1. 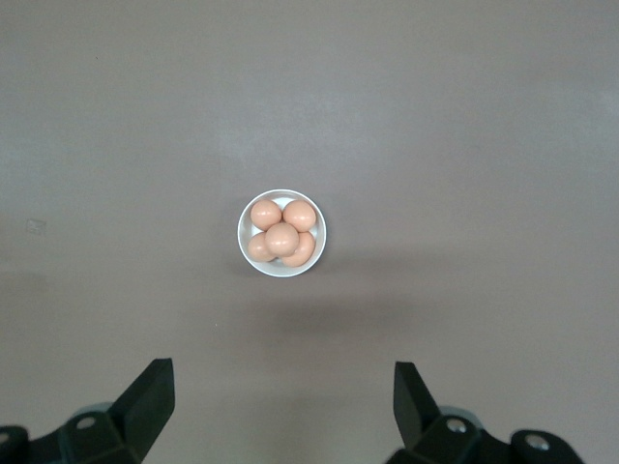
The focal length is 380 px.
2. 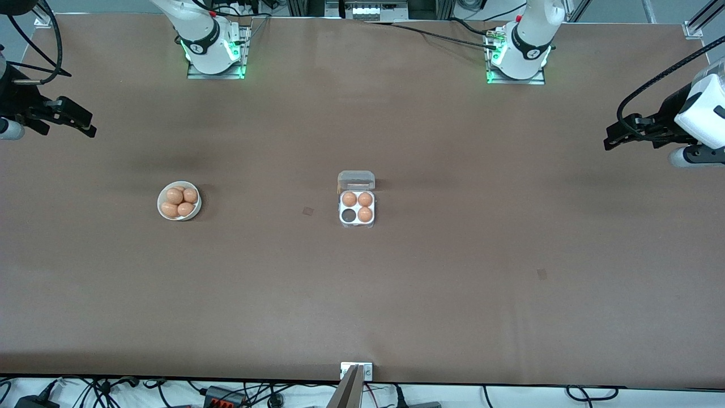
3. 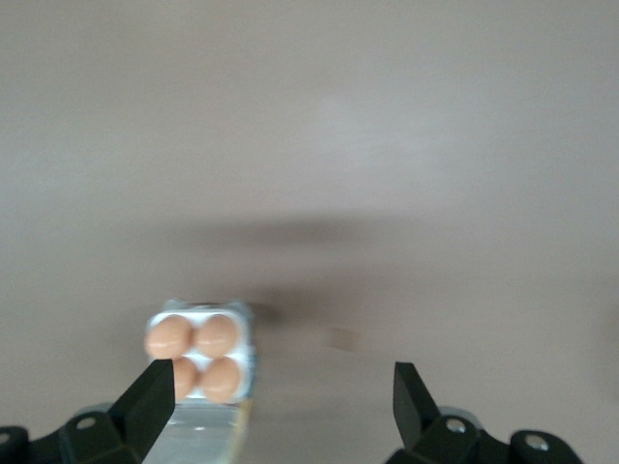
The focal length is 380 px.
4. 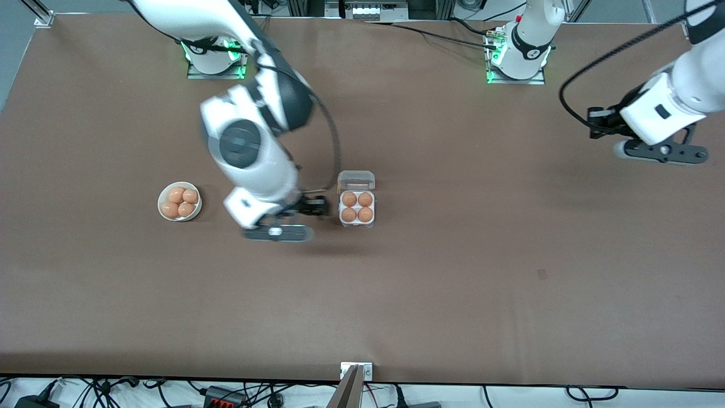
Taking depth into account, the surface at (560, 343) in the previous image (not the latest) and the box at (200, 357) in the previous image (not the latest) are 0.38 m apart.
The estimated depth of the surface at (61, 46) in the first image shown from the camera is 0.52 m.
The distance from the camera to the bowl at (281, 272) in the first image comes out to 0.52 m.
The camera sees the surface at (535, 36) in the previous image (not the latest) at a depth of 0.36 m.
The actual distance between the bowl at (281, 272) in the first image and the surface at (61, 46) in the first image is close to 0.44 m.
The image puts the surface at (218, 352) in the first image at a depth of 0.57 m.
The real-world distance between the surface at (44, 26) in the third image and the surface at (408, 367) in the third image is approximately 0.48 m.
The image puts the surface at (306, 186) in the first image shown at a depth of 0.54 m.
